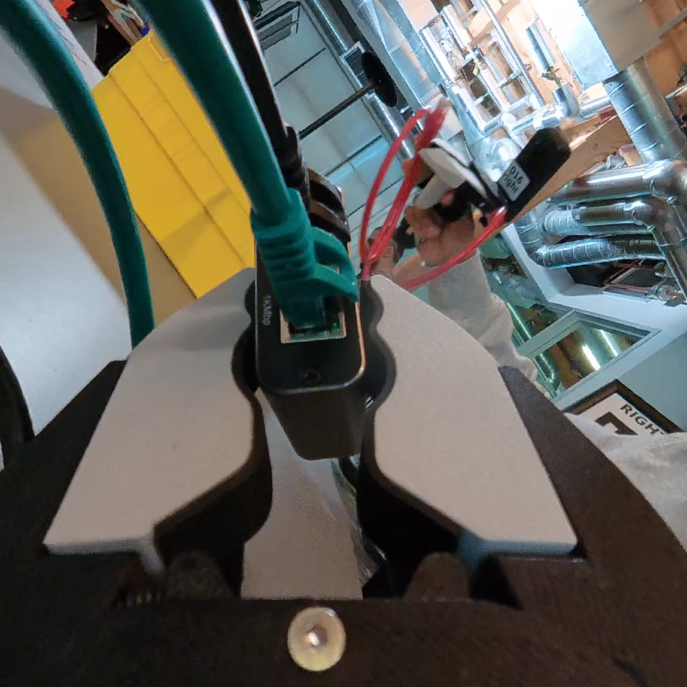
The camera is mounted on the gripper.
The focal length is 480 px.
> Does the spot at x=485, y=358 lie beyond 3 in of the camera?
yes
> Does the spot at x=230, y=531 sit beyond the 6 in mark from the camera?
no
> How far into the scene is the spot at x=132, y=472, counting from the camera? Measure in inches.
2.8 in
